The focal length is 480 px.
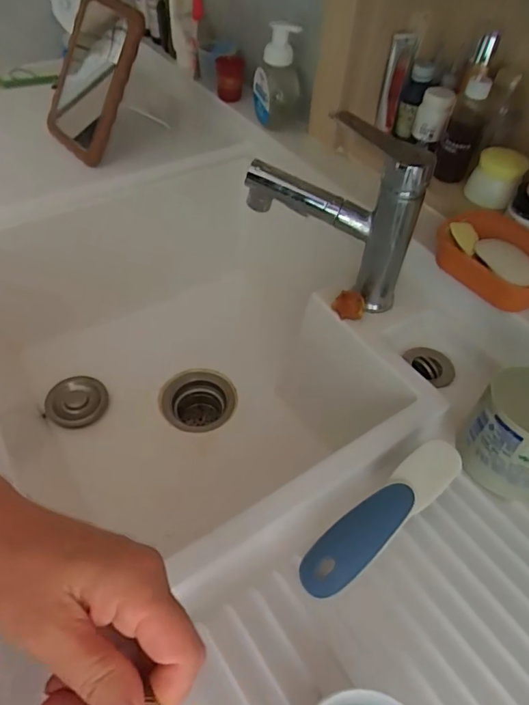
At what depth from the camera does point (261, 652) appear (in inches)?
13.47

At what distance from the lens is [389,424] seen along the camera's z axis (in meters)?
0.451

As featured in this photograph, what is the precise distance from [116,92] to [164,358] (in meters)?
0.406

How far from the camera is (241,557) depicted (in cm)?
37.5

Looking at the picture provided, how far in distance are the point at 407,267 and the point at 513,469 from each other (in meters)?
0.268

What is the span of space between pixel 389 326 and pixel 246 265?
0.938 ft

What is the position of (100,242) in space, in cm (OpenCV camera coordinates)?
(-24.0, -16.2, 69.9)

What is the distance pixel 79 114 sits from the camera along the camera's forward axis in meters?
1.043

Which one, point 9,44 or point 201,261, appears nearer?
point 201,261

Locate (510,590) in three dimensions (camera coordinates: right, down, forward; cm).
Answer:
(19.5, 18.9, 37.7)

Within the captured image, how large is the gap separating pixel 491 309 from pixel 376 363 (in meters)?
0.138

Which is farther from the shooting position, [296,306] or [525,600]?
[296,306]

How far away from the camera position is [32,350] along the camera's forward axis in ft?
2.520

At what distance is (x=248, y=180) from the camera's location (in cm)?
50.5

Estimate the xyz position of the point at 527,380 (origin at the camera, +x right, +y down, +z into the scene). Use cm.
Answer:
(23.4, 2.5, 42.3)

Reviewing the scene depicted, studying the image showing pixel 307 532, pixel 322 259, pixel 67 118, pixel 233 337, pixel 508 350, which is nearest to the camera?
pixel 307 532

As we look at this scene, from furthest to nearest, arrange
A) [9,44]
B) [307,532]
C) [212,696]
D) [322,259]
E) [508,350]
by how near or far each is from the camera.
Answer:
[9,44] → [322,259] → [508,350] → [307,532] → [212,696]

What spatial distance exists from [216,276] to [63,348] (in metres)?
0.278

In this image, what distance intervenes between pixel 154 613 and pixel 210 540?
0.182 metres

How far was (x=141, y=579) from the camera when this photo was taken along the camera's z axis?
208 mm

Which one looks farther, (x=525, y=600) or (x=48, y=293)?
(x=48, y=293)

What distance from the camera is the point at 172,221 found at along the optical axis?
714mm

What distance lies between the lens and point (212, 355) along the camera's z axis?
2.700 ft
